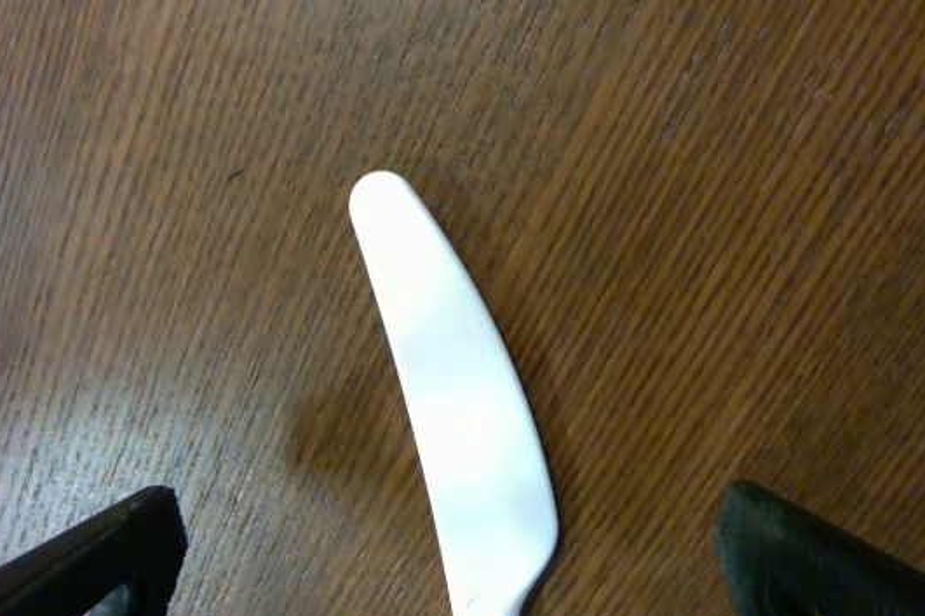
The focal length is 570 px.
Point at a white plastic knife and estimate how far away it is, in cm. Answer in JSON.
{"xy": [481, 458], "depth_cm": 10.2}
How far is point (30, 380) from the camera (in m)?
0.117
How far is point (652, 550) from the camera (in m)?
0.101
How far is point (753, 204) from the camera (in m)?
0.091
